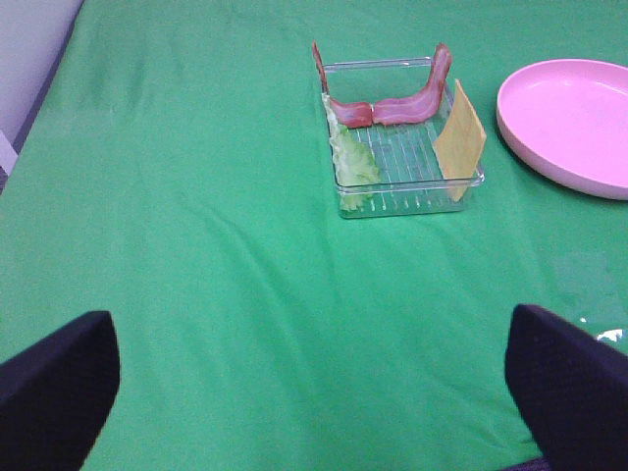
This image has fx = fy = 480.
What's the camera's distance to the point at (81,258)? (Unit: cm) Tell me briefly. Roughly 44 cm from the viewpoint.
Less than 140 cm from the camera: is that where the point at (415,40) is? (yes/no) yes
How far apart, point to point, are the point at (410,16) and the point at (81,258)? (Unit: cm) Tell me briefly. My estimate is 55 cm.
The point at (524,344) vs the point at (548,190), which is nearer the lens? Tell me briefly. The point at (524,344).
What distance is the point at (580,315) from the camera at? (Unit: cm) Tell me briefly. About 40 cm.
How far off is the point at (468,381) from whoever took this picture? (Unit: cm) Tell me briefly. Close to 36 cm.
